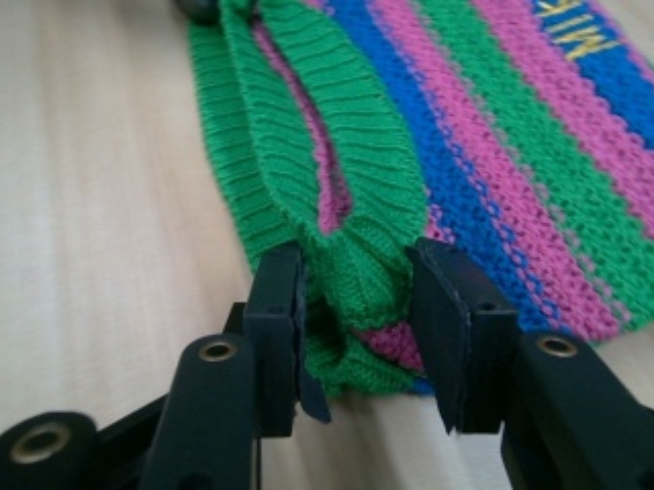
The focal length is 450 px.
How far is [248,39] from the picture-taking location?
139mm

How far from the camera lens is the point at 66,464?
5.0 centimetres

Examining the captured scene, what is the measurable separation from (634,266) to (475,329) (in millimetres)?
60

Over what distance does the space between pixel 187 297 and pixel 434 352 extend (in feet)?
0.21

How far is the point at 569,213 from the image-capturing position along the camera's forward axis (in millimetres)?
110

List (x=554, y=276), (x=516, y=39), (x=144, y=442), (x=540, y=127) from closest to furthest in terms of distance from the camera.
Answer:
(x=144, y=442)
(x=554, y=276)
(x=540, y=127)
(x=516, y=39)

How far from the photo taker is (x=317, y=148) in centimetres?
11.7

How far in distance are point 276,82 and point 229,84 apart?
0.049ft

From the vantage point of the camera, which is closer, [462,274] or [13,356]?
[462,274]

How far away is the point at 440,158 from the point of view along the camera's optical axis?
0.12m

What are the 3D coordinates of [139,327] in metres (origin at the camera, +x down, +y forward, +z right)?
(0.021, 0.110, -0.047)

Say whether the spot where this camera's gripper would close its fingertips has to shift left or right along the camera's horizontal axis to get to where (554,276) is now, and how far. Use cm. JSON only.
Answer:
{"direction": "right", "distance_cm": 4.4}

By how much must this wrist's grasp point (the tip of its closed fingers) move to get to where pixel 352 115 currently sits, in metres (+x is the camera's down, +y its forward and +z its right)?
(-0.041, 0.007, -0.001)

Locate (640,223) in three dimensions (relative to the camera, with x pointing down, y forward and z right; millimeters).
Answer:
(-5, 109, 77)

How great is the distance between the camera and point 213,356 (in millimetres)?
64

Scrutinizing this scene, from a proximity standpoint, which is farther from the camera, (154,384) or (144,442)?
(154,384)

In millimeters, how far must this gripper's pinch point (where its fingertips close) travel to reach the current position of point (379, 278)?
20

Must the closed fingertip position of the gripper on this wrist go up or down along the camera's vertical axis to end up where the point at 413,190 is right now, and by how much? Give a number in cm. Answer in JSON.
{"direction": "up", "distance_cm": 1.9}

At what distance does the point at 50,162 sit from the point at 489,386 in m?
0.13

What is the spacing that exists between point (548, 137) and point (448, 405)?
8.7 cm

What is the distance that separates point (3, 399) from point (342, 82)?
0.384ft

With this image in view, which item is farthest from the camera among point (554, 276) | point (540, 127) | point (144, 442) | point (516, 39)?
point (516, 39)

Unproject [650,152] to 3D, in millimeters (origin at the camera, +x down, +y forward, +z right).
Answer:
(-26, 123, 90)

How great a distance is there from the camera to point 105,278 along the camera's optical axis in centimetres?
11.5

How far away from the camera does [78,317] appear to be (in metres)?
0.11

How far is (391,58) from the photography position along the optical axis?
0.14 metres

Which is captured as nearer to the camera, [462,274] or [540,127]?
[462,274]
